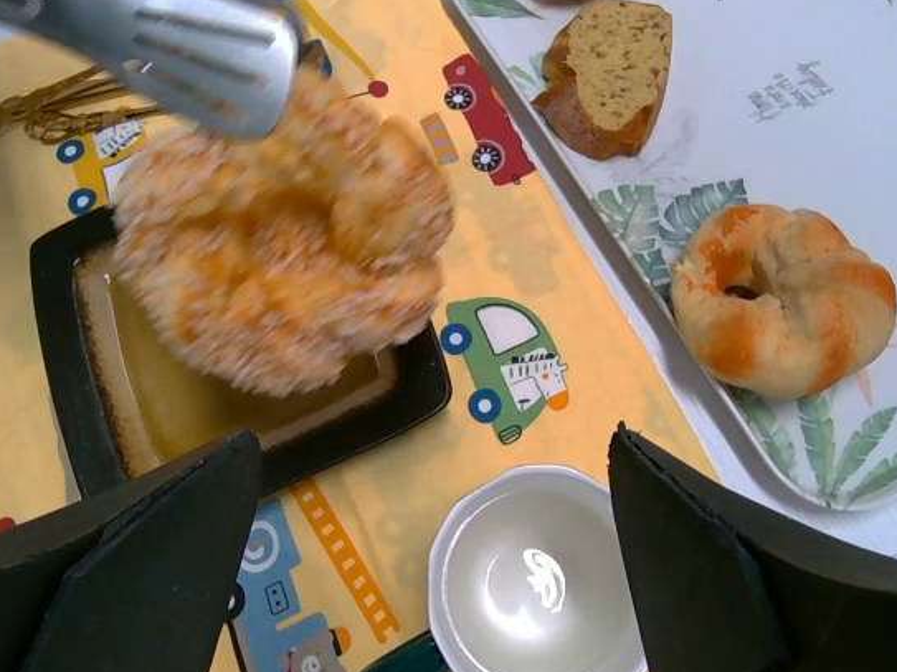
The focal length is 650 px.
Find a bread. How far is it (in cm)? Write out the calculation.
Location: (281, 248)
Edges: (146, 310), (432, 156)
Apparent size = sqrt((432 - 146)^2 + (310 - 156)^2) = 325 px
Physical size ≈ 12.0 cm
Distance from the camera = focal length * physical size / apparent size = 650 * 12.0 / 325 = 24.0 cm
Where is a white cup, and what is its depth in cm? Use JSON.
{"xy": [542, 586], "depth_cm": 31.4}
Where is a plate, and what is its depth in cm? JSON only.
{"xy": [63, 400], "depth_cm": 33.9}
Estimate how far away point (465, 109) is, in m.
0.418
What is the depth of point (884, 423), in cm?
34.3
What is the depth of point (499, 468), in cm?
34.5
